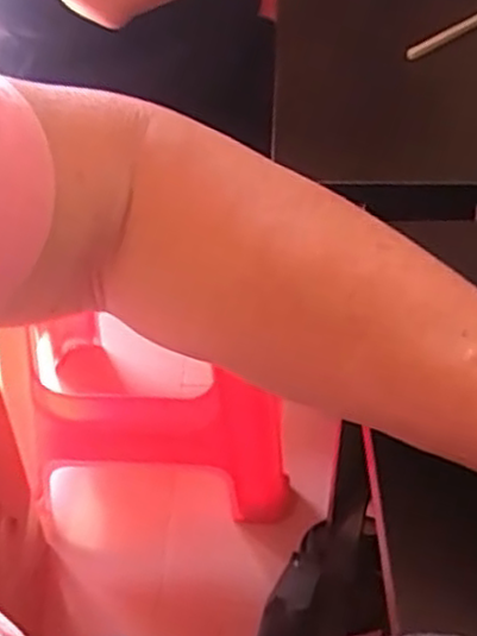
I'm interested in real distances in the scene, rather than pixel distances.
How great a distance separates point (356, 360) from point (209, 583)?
101.2 cm

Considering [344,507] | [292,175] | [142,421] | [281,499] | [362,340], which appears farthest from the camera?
[281,499]

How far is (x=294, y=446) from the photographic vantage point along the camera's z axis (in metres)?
1.204

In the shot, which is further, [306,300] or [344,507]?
[344,507]

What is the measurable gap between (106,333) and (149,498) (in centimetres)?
32.4

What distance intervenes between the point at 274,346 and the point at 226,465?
0.834 meters

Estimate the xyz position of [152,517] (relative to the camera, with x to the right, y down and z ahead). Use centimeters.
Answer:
(-13.3, 31.0, 125.6)

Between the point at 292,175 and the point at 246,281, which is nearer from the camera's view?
the point at 246,281

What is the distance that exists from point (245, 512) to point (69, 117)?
940 millimetres

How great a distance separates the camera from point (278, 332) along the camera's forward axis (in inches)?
11.57

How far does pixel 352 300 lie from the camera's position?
283 mm

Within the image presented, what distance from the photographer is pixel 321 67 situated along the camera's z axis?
25.05 inches

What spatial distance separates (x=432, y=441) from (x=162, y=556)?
102.7cm

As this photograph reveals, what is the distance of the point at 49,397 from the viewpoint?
1086 mm

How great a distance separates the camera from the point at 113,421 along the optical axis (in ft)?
3.602

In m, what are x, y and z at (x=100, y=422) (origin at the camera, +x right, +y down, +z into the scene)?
(-0.189, 0.143, 1.102)

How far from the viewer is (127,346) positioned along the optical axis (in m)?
1.425

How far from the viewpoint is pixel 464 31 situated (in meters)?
0.629

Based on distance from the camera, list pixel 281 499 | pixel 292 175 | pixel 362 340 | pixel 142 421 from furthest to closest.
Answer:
pixel 281 499, pixel 142 421, pixel 292 175, pixel 362 340

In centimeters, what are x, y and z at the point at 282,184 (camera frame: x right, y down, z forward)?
(1.7, -5.1, 31.0)

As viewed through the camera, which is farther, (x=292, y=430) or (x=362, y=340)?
(x=292, y=430)

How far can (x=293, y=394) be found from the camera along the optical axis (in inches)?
12.49

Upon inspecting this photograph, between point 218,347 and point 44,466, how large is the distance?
0.879 m
